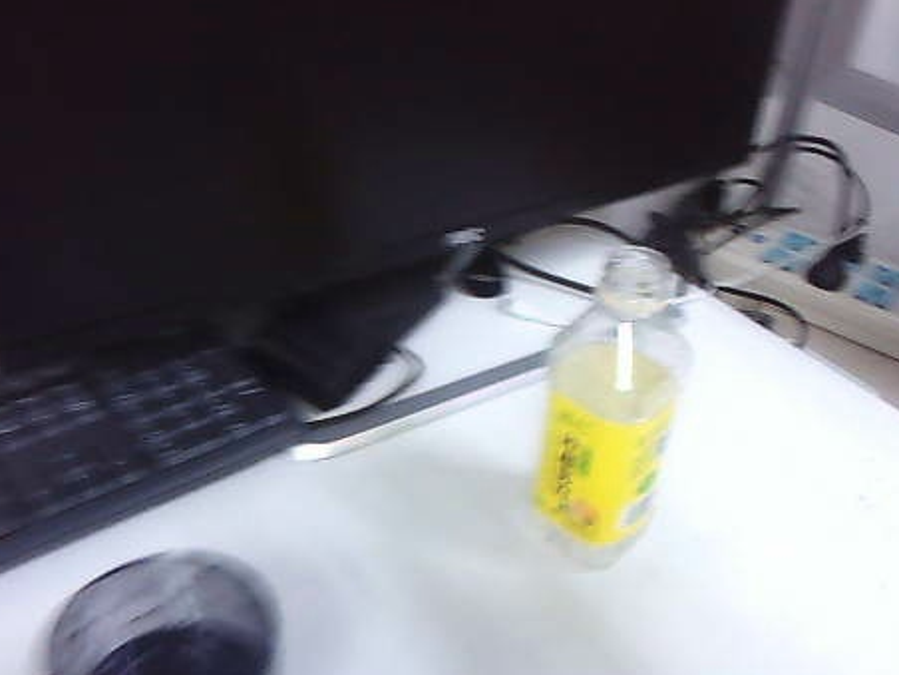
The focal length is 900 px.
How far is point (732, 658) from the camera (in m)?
0.445
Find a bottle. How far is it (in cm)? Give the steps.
Position in the image: (617, 367)
Endpoints: (551, 391), (671, 421)
Span in the image = sqrt((671 - 551)^2 + (421 - 391)^2) = 124 px
Actual span: about 5.7 cm
Distance = focal length * actual span / span in the image = 900 * 5.7 / 124 = 41.4 cm
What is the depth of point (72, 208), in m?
0.402
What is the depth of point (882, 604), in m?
0.482
